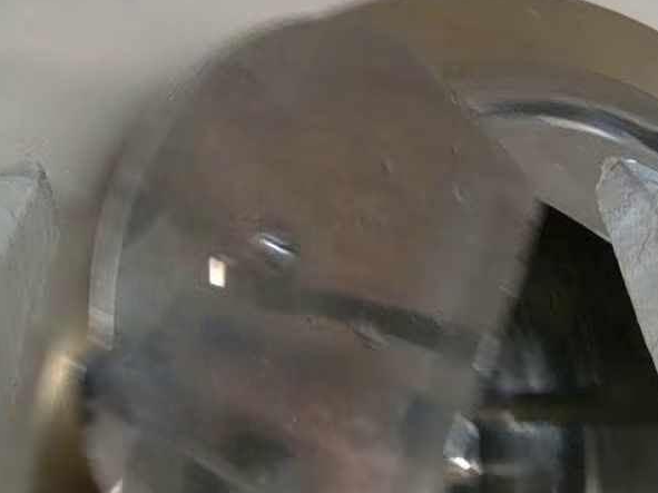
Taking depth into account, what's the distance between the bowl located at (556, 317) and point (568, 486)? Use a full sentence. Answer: A string stretched from the bowl located at (556, 317) to point (568, 486) would measure 4.8 cm.
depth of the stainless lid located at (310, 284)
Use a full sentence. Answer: The stainless lid located at (310, 284) appears at a camera distance of 17.0 cm.
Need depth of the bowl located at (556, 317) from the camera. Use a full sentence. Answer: The distance between the lens and the bowl located at (556, 317) is 22.4 cm.
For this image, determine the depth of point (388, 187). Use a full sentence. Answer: Point (388, 187) lies at roughly 18.7 cm from the camera.
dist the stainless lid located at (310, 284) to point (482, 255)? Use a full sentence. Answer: The distance from the stainless lid located at (310, 284) to point (482, 255) is 6.4 cm.
